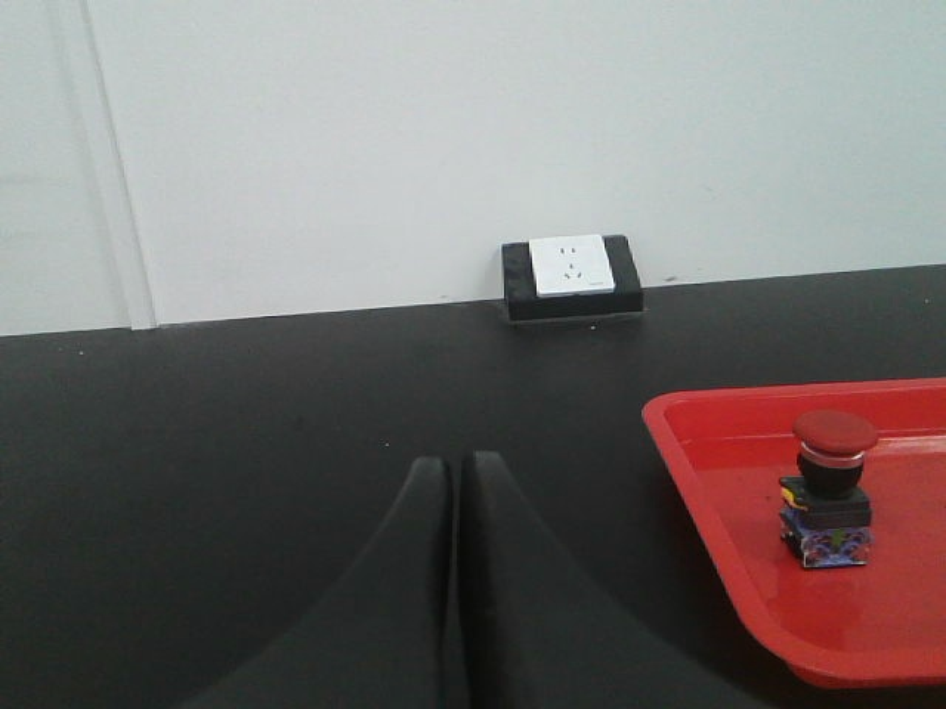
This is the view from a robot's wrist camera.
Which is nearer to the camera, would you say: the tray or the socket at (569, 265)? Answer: The tray.
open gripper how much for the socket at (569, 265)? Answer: 8.6 cm.
